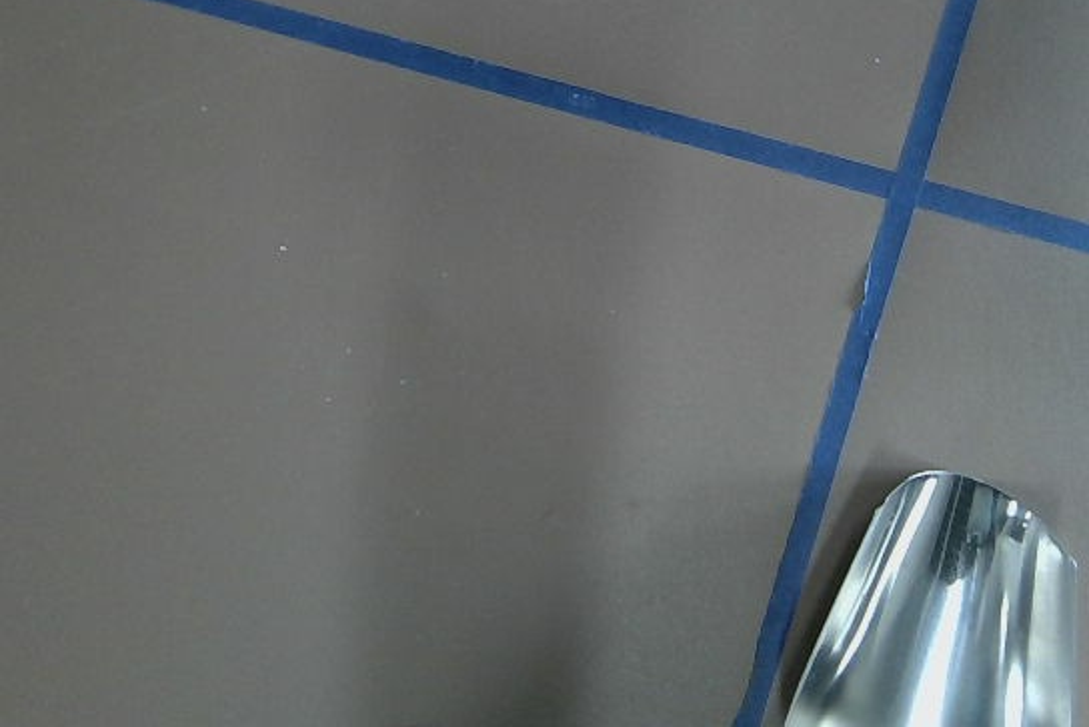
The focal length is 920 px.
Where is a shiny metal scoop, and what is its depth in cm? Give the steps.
Position in the image: (949, 631)
Edges: (835, 598), (1073, 598)
Size in the image = 1073 - 835 = 238 px
Physical size: about 8.3 cm
Depth = focal length * physical size / size in the image = 920 * 8.3 / 238 = 32.1 cm
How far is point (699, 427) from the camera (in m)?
0.340
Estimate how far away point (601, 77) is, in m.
0.333
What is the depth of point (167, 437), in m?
0.350
